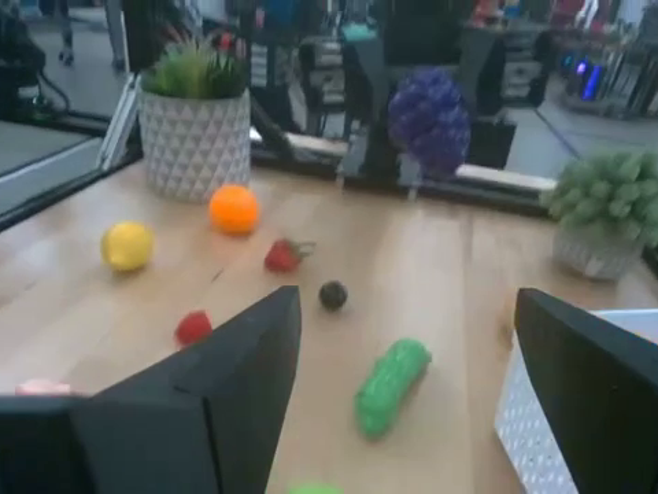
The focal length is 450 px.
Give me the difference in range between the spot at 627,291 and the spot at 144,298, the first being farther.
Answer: The spot at 627,291 is farther by 7.7 cm.
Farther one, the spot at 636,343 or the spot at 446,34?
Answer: The spot at 446,34 is the farther one.
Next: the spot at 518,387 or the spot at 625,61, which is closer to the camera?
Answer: Going with the spot at 518,387.
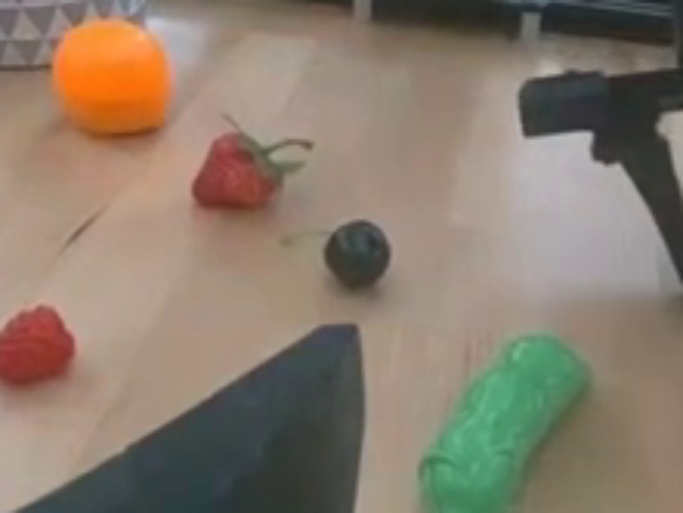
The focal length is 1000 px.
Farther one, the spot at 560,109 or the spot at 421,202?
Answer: The spot at 421,202 is the farther one.
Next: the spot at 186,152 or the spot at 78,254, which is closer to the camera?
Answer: Going with the spot at 78,254.
